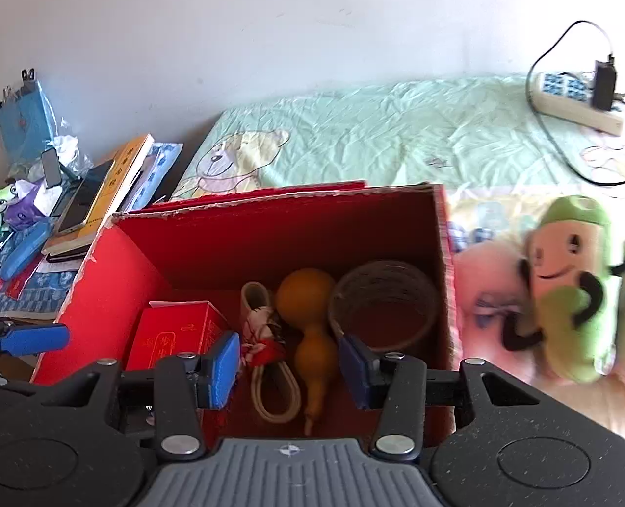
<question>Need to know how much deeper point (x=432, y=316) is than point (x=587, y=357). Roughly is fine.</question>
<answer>The range offset of point (x=432, y=316) beyond point (x=587, y=357) is 72 mm.</answer>
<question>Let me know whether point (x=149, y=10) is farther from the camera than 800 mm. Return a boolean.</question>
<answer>false</answer>
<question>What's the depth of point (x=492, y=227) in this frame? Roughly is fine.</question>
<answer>Relative to the camera, point (x=492, y=227) sits at a depth of 351 mm.</answer>
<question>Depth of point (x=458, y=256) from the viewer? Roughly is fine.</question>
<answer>The z-distance from the camera to point (x=458, y=256) is 273 mm.</answer>
